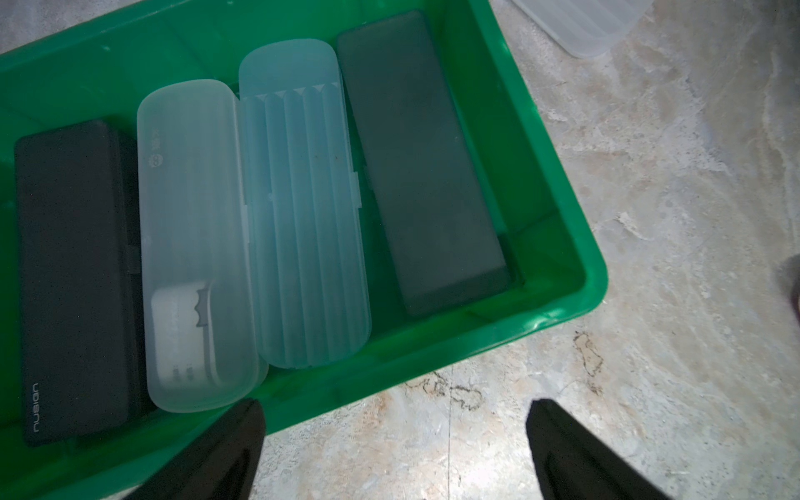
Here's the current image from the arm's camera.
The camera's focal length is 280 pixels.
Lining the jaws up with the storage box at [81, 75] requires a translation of 205 mm left and 102 mm up.
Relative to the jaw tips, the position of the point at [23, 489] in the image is lower.
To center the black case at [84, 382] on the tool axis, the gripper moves 194 mm left and 58 mm down.
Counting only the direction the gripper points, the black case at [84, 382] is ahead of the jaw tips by 58 mm.
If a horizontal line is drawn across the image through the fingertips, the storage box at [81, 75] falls above it.
